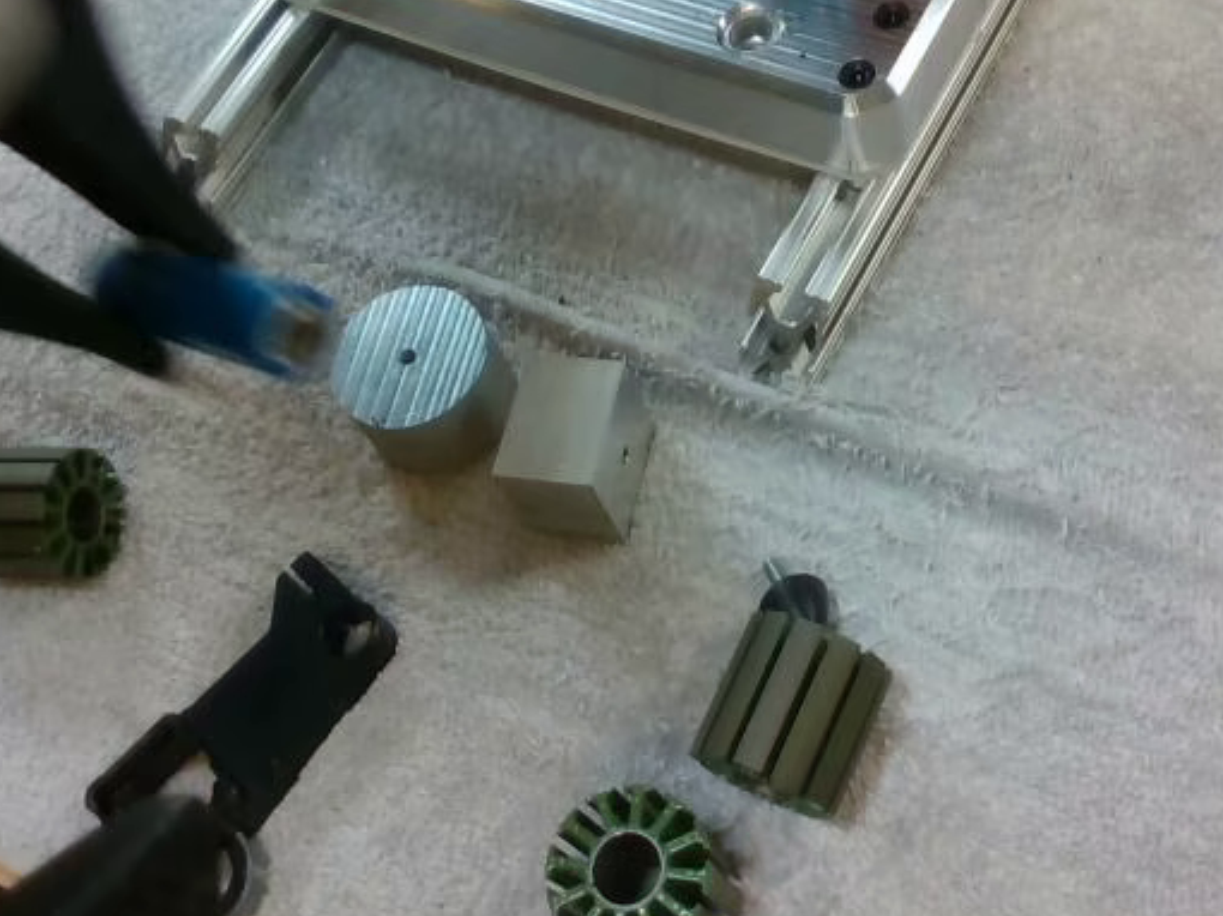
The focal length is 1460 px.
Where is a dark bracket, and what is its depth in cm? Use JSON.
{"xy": [260, 722], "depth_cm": 40.9}
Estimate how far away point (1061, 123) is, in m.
0.457
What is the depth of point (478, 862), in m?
0.393
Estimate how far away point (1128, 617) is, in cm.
38.5
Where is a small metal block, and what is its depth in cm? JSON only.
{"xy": [569, 466], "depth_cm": 39.4}
